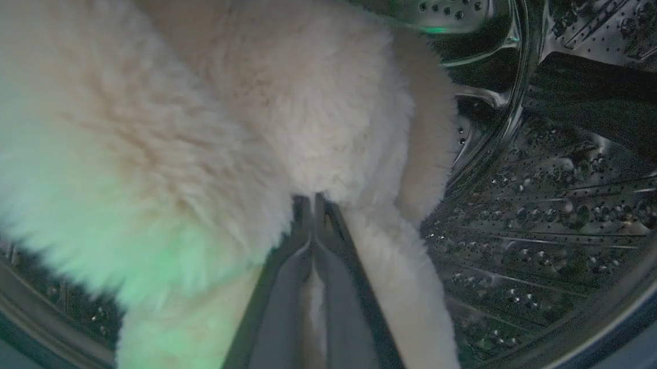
Looking at this photo, what's the depth of the spot at <91, 352> (mm)?

146

Checking: how far is the spot at <77, 328> from my camera right now (mm)?

145

What's the camera's distance to the spot at <34, 317> (mm)?

128

Give an estimate of the distance between the spot at <91, 352> and the spot at <34, 317>. I need it in mm.

35

How far into the scene is the spot at <49, 356>, counting from the camera (mm)?

128

Find the real distance, not the image one, between the spot at <77, 328> and the spot at <49, 356>. I need it in mm.

18

